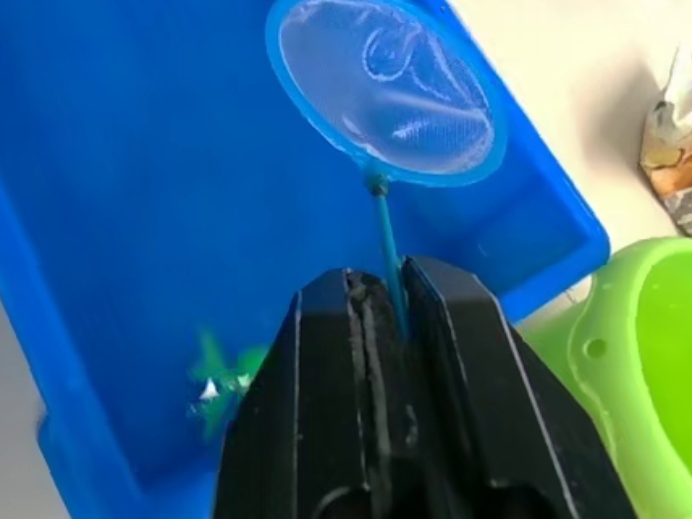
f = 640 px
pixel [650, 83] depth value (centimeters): 44
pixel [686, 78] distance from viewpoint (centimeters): 36
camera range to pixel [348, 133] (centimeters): 17
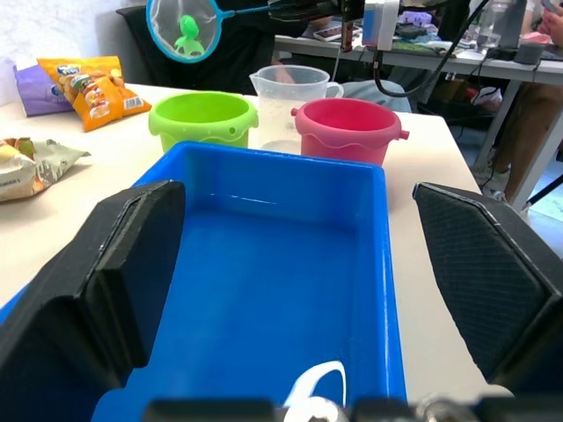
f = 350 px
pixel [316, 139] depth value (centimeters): 35
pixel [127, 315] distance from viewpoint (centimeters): 6
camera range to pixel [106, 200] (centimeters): 7
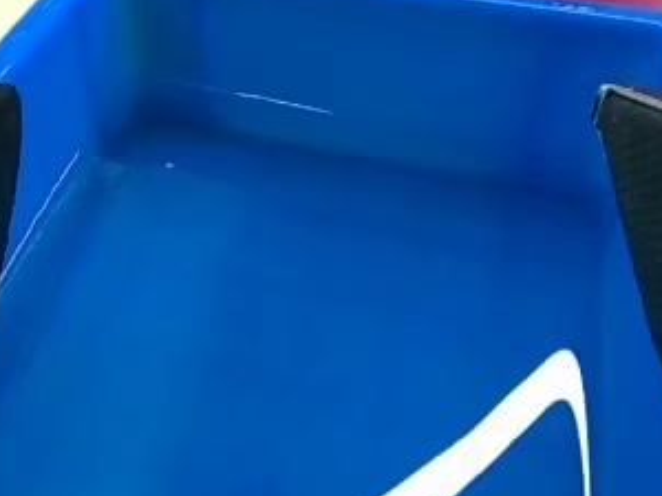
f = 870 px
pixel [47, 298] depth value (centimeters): 25
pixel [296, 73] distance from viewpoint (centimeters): 28
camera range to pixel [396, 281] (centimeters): 25
